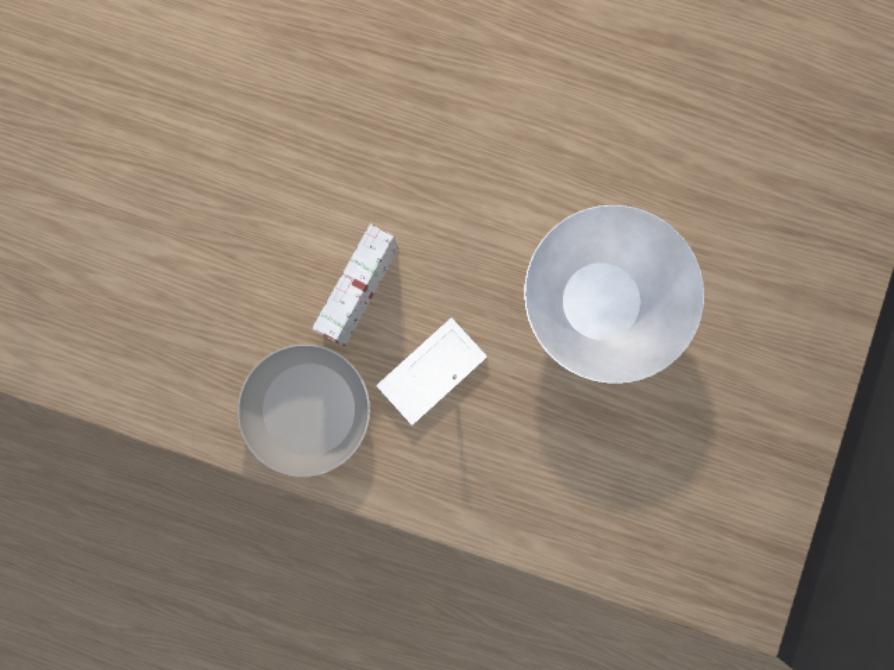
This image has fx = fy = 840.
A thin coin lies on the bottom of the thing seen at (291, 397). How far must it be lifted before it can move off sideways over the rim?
about 3.5cm
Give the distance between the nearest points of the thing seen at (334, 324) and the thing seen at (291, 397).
about 1.0cm
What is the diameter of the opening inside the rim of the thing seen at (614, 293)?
about 19.1cm
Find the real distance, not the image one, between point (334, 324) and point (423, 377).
about 13.3cm
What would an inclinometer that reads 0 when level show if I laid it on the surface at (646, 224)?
about 63 deg
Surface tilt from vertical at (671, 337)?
about 32 deg
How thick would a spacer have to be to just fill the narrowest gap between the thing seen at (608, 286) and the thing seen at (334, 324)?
about 14.8cm
